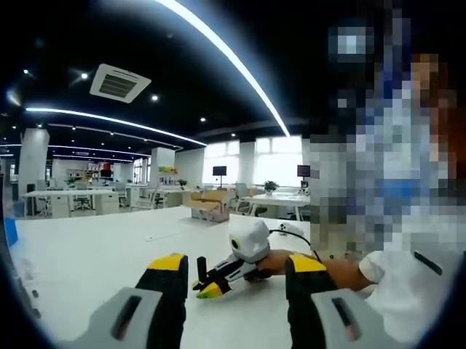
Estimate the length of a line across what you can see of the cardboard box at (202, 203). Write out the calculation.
True size ~ 27.4 cm
Opposite edges: (187, 201), (228, 207)
Apparent size = sqrt((228 - 187)**2 + (207 - 201)**2) = 41 px
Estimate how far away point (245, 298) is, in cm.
26.8
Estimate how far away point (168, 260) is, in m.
0.087
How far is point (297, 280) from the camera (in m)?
0.065
